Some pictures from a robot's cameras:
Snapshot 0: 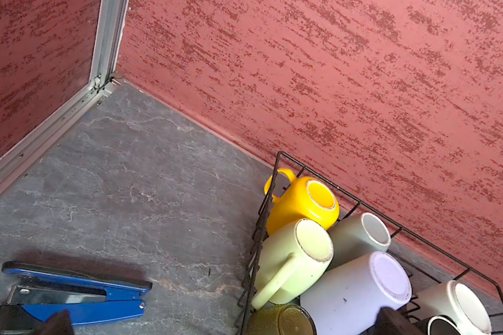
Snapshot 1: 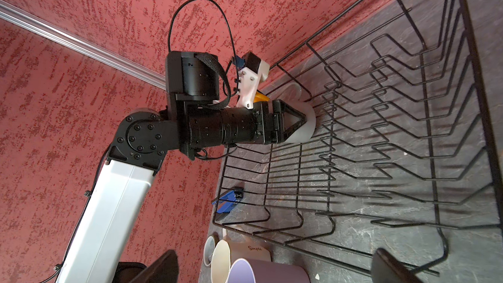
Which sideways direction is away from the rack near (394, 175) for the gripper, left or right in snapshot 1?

Left.

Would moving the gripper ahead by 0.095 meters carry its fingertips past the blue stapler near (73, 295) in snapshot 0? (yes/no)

No.

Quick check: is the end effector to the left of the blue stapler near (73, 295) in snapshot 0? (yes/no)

No.

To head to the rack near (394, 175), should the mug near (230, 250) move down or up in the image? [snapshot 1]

Up.

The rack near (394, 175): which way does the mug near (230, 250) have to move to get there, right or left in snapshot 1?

Right.

